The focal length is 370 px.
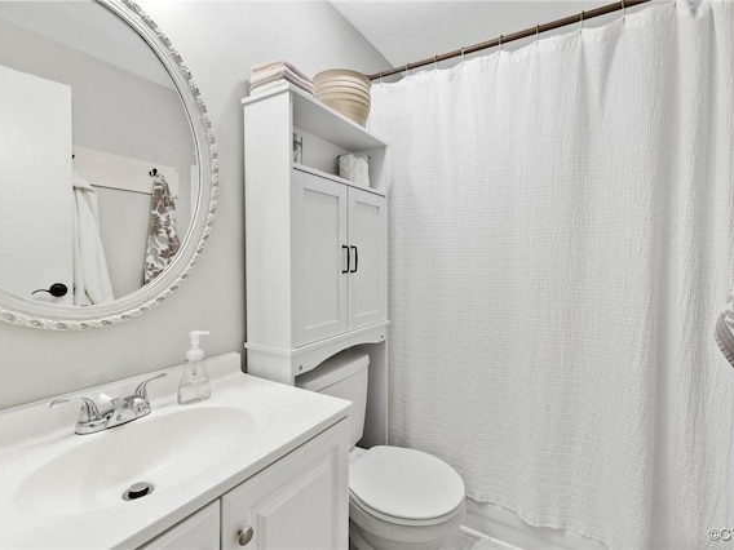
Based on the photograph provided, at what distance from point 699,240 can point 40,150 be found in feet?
6.12

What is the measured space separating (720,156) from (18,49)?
1.93 meters

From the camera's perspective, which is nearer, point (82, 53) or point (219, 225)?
point (82, 53)

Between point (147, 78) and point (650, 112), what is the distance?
62.5 inches

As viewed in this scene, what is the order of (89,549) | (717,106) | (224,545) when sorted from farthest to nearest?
1. (717,106)
2. (224,545)
3. (89,549)

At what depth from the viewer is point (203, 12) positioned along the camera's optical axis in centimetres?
116

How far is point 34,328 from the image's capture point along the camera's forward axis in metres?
0.84

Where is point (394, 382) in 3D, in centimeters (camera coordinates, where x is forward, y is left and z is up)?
(179, -14, -52)

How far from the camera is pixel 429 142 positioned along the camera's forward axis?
1678 millimetres

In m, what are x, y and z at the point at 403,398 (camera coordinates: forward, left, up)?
(1.76, -0.18, -0.58)

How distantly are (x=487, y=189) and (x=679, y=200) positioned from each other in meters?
0.64

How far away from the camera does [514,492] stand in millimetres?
1536

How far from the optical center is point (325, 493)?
3.06ft

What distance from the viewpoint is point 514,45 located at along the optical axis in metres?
1.81

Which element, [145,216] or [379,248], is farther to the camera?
[379,248]

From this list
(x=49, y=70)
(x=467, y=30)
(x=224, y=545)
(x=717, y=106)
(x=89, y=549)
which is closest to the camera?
(x=89, y=549)

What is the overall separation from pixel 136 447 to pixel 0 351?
1.12ft

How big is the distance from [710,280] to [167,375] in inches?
67.2

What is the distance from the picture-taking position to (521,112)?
1477 mm

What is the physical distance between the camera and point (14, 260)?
2.63ft

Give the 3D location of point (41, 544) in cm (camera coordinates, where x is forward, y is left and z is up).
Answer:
(53, 45, -37)

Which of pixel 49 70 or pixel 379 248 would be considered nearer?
pixel 49 70

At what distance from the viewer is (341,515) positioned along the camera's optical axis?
0.99 meters
